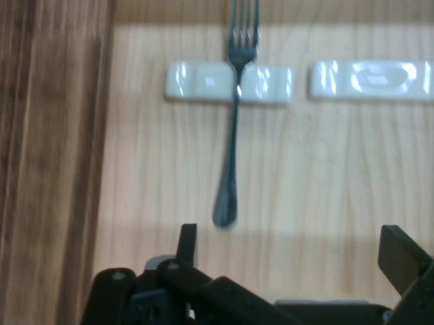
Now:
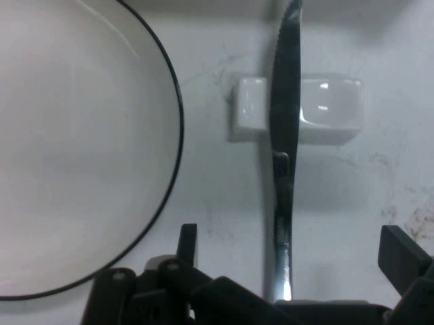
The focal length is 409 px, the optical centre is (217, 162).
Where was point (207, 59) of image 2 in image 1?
out of view
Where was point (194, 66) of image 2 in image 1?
out of view
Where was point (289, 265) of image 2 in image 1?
out of view
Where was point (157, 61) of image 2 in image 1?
out of view
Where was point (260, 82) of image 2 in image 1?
out of view
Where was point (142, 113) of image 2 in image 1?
out of view
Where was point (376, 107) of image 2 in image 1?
out of view
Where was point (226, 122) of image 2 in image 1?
out of view
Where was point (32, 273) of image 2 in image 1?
out of view
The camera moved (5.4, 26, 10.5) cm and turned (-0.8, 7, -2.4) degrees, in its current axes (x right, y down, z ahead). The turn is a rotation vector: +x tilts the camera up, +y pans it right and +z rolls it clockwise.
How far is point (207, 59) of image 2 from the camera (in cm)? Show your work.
In image 1: out of view, so can't triangulate
Depth by eye ~ 24.2 cm
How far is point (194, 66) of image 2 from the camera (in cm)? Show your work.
In image 1: out of view, so can't triangulate
Depth by eye ~ 24.2 cm
